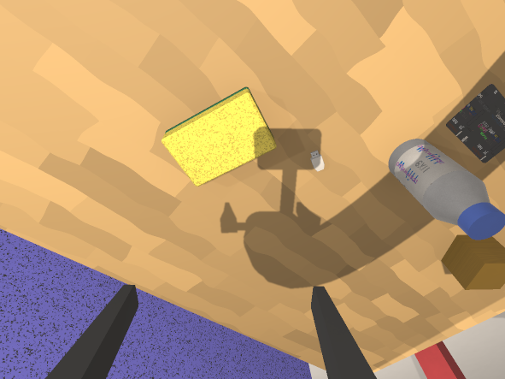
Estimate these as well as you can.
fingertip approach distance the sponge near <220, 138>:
17.7 centimetres
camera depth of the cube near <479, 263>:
36.8 centimetres
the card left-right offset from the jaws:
right: 27.0 centimetres
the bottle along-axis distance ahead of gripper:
13.7 centimetres
